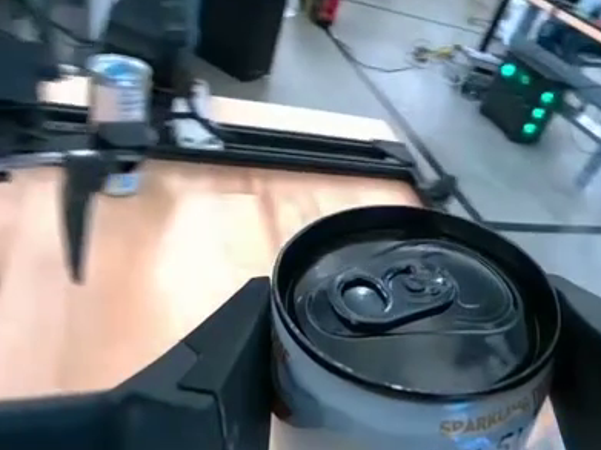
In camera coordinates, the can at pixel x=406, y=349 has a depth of 9 centimetres.
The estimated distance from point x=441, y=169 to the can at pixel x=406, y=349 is 266 centimetres.
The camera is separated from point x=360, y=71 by 337 centimetres.
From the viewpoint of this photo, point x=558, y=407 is 9 centimetres away.
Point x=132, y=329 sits 42 centimetres from the camera.
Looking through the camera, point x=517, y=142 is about 317 centimetres away.
